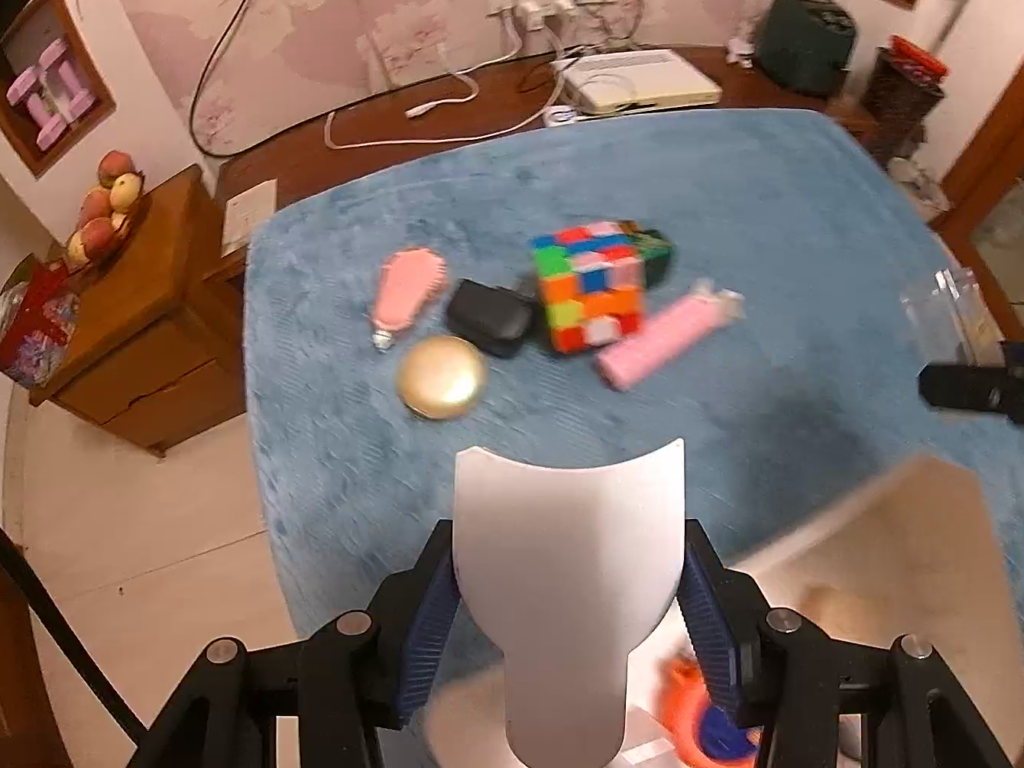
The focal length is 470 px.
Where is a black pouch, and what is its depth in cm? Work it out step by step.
Pixel: (490, 320)
Edges: (475, 345), (504, 288)
Span in the image = √((504 - 475)² + (345 - 288)²) = 64 px
Real span ≈ 4.1 cm
Distance from the camera = focal length · real span / span in the image = 470 · 4.1 / 64 = 30.1 cm
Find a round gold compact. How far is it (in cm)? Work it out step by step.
Pixel: (443, 378)
Edges: (416, 414), (465, 340)
Span in the image = √((465 - 416)² + (414 - 340)²) = 89 px
Real span ≈ 5.4 cm
Distance from the camera = focal length · real span / span in the image = 470 · 5.4 / 89 = 28.5 cm
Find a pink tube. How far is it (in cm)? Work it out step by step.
Pixel: (656, 347)
Edges: (657, 312), (683, 352)
Span in the image = √((683 - 657)² + (352 - 312)²) = 48 px
Real span ≈ 3.0 cm
Distance from the camera = focal length · real span / span in the image = 470 · 3.0 / 48 = 29.4 cm
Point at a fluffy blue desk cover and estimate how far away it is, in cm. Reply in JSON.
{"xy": [717, 207], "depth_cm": 35.5}
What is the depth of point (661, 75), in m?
0.840
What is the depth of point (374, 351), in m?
0.297
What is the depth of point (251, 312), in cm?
30.6
